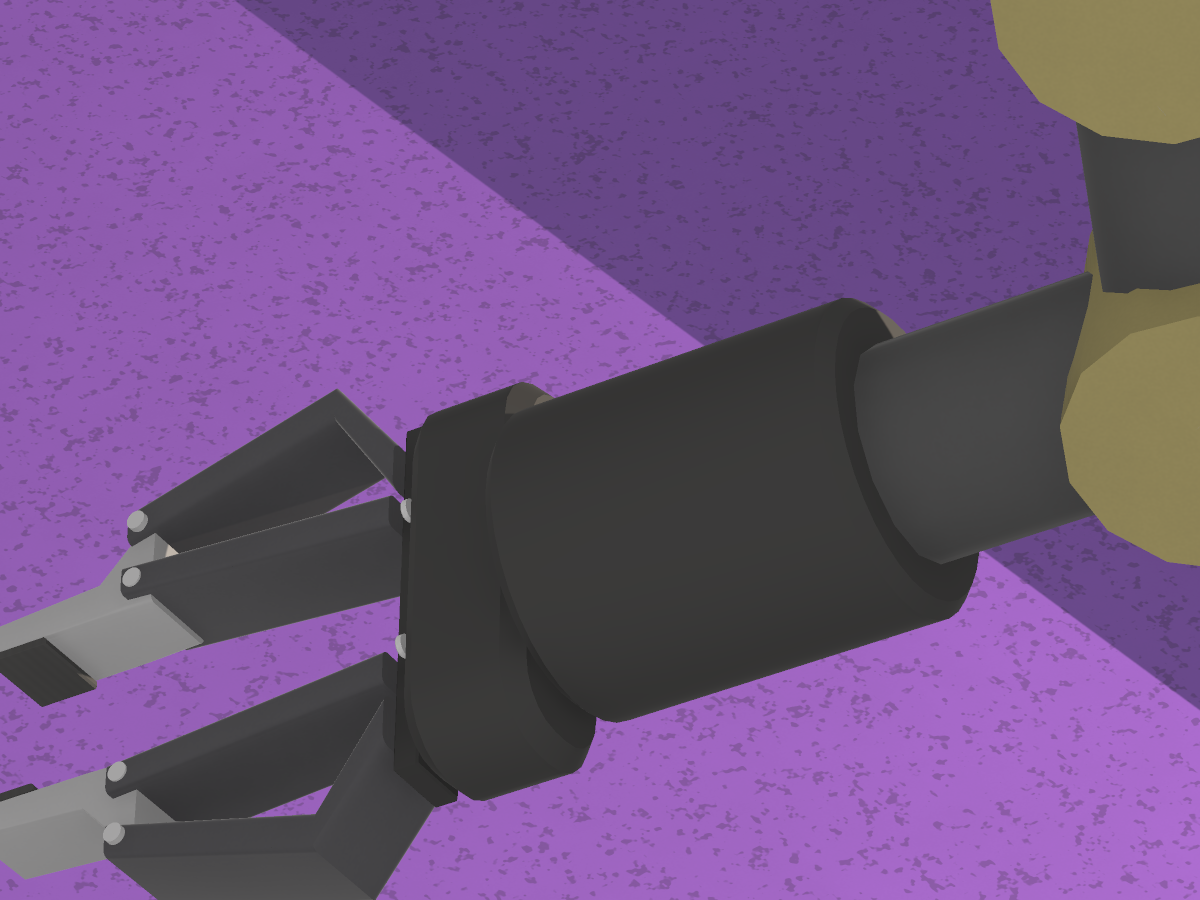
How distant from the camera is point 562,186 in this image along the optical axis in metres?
1.894

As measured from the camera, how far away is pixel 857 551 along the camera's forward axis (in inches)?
40.66

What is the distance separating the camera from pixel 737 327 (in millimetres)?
1828

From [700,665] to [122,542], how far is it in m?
0.688

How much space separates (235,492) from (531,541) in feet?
0.354

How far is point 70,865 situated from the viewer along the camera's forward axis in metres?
1.134

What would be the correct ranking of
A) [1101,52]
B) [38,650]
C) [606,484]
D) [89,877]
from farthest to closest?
1. [89,877]
2. [38,650]
3. [606,484]
4. [1101,52]

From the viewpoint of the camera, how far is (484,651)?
3.496 feet

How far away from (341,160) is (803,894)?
0.417 metres

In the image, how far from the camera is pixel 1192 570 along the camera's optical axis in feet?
5.665

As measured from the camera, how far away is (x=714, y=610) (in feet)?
3.437

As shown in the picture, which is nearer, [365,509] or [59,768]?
[365,509]

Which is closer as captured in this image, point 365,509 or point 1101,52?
point 1101,52

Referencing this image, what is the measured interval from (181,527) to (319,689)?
0.239 feet

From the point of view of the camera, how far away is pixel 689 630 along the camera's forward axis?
3.452ft

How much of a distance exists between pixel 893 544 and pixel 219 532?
0.591 ft

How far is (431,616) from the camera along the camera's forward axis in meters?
1.079

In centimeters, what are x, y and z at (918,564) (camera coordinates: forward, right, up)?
(104.6, 6.3, -2.3)

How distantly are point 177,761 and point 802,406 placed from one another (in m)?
0.161

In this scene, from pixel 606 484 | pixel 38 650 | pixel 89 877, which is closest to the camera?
pixel 606 484

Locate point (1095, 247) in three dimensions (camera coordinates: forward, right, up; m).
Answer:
(1.020, 0.095, 0.039)

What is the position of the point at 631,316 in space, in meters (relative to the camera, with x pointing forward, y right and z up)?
(1.832, 0.011, 0.046)
